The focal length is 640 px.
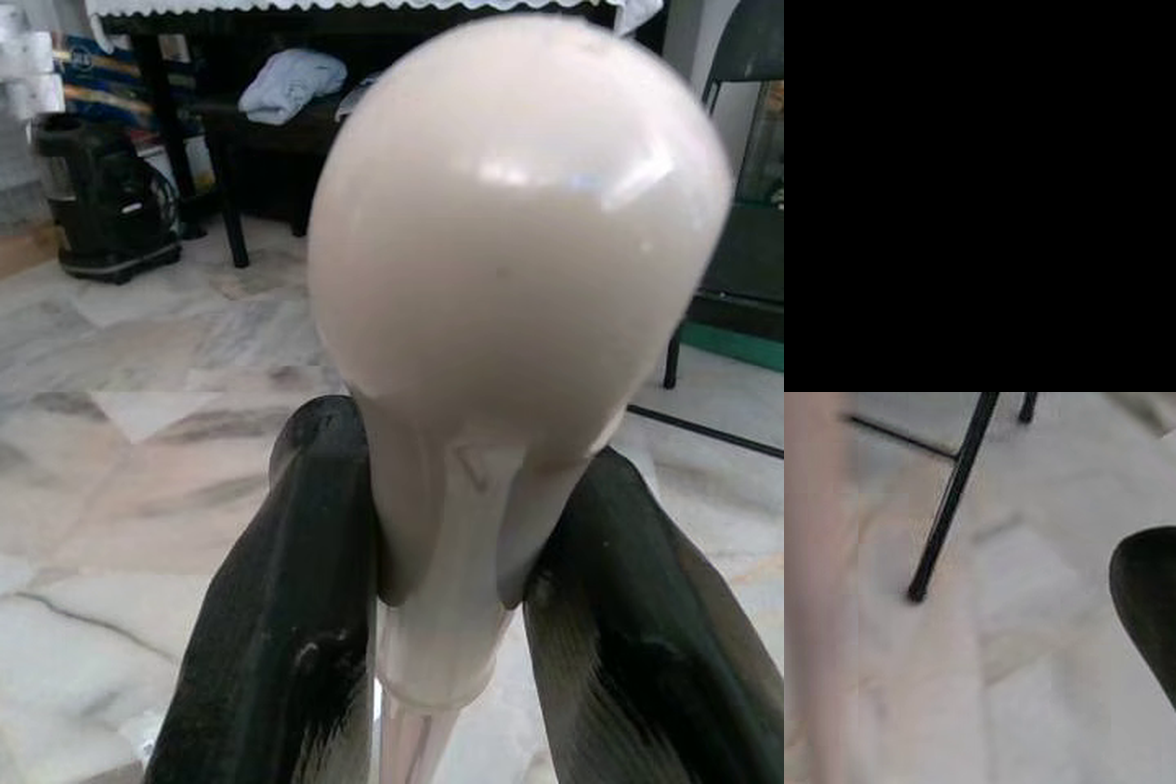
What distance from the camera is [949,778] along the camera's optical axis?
698mm

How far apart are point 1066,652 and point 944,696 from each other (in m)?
0.171

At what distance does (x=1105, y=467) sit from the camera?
103.5 cm

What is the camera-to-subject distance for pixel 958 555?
34.68 inches

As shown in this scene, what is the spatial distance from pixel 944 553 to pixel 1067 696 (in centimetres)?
24.4

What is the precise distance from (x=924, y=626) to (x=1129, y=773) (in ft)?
0.929

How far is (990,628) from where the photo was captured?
82.7 cm

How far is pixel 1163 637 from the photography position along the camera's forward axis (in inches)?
3.79

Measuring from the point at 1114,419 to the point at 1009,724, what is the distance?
1.973ft

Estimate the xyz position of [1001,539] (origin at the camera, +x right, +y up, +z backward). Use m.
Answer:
(0.027, 0.068, -0.911)

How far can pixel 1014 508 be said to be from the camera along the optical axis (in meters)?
0.951

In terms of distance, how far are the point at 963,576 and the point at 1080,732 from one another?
0.244 m

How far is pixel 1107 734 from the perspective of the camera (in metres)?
0.775

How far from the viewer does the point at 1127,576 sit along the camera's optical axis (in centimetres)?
10.6

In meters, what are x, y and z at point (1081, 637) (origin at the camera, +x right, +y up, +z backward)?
(0.124, -0.062, -0.849)

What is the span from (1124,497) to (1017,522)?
0.585 ft

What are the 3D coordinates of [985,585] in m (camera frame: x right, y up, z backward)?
(0.004, 0.004, -0.863)

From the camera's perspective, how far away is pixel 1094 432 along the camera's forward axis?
1.087 m
